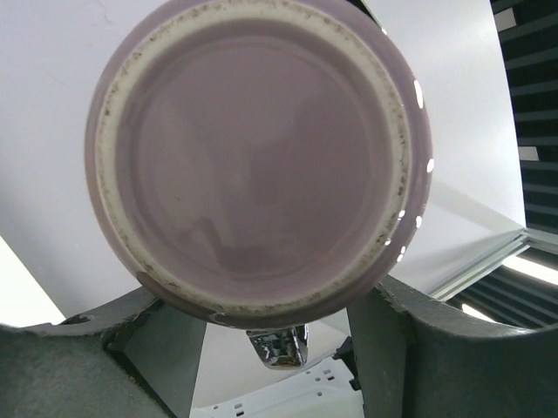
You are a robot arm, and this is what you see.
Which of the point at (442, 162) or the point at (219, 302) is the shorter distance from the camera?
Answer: It's the point at (219, 302).
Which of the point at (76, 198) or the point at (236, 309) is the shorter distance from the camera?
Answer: It's the point at (236, 309).
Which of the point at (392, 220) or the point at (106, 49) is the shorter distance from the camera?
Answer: It's the point at (392, 220).
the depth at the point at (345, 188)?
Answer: 7.2cm from the camera.
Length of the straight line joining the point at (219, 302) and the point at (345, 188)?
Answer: I get 3.6cm.
